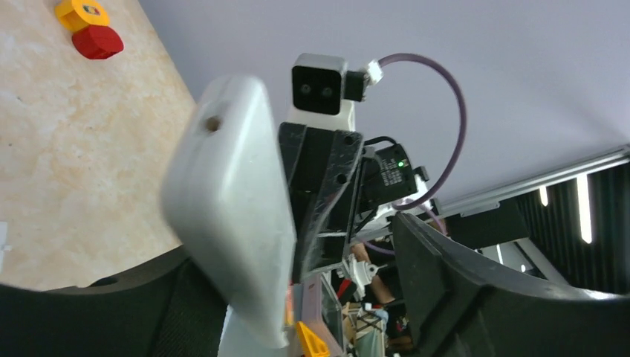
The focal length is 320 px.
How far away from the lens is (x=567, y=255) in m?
3.834

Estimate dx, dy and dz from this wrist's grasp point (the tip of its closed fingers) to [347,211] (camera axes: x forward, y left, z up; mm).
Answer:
(91, -20, -5)

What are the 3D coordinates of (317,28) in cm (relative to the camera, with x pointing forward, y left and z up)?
(70.8, 0.6, 33.1)

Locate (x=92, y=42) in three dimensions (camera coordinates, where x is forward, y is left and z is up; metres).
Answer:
(0.448, 0.321, 0.193)

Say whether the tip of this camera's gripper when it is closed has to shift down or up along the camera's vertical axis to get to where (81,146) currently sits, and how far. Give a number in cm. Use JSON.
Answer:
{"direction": "up", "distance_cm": 6.0}

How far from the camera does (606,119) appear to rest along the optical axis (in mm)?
763

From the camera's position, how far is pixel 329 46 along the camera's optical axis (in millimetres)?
723

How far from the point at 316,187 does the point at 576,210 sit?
4.310m

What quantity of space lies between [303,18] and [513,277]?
0.726 m

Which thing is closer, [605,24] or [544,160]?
[605,24]

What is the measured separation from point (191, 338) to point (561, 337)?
89mm

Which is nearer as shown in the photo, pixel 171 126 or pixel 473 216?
pixel 171 126

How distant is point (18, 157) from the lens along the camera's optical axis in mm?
332

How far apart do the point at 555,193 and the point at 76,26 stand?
4.535 metres

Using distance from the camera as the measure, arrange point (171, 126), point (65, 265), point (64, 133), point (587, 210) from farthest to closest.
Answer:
point (587, 210) → point (171, 126) → point (64, 133) → point (65, 265)

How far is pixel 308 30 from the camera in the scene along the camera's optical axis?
711 mm

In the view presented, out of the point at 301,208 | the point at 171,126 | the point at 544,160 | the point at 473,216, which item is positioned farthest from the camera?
the point at 473,216

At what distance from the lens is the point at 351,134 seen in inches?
9.57

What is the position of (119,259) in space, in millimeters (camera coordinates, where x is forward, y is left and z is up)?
(404, 255, -103)

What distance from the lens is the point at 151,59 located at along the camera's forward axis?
24.45 inches

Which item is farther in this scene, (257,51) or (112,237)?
(257,51)

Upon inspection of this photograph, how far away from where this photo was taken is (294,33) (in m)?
0.715

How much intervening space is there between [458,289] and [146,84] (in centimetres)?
63.6

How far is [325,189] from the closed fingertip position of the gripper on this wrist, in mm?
70

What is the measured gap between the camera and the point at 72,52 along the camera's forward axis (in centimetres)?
44.2

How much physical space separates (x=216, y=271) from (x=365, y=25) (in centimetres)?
72.0

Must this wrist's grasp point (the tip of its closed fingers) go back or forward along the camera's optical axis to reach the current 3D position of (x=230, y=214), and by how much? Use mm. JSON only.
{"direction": "back", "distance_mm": 69}
